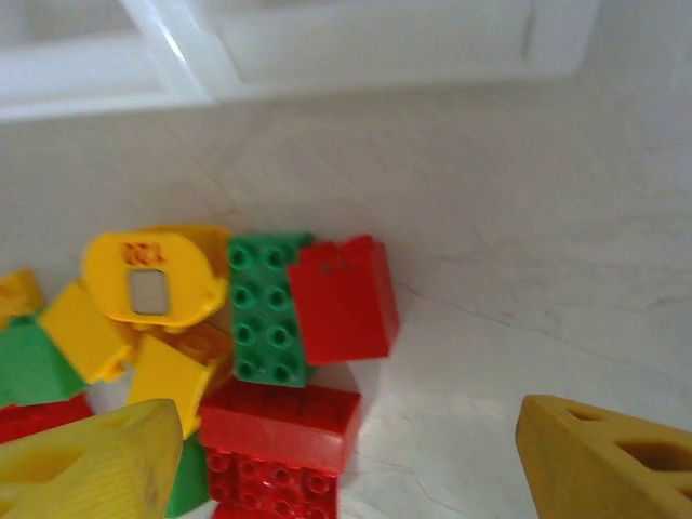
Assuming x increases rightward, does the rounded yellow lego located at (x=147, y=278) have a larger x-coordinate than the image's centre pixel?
no
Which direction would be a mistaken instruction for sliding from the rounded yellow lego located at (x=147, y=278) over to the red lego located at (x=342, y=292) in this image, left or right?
left
